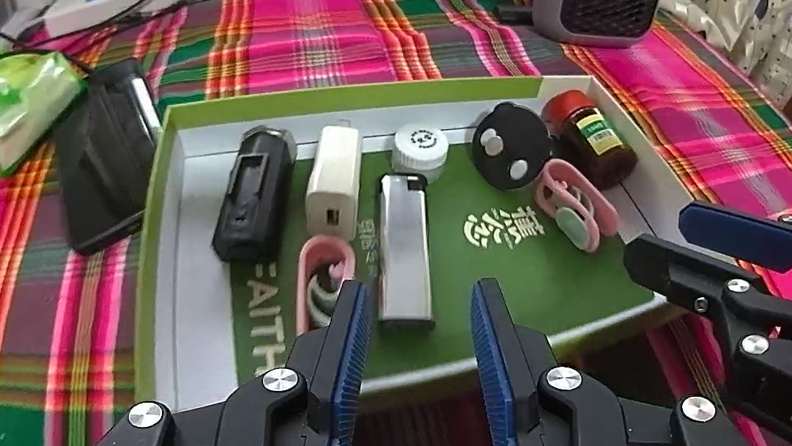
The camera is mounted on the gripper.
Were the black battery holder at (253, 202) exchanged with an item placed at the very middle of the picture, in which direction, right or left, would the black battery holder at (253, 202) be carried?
right
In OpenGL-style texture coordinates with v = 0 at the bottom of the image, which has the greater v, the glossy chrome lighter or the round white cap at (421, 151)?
the round white cap
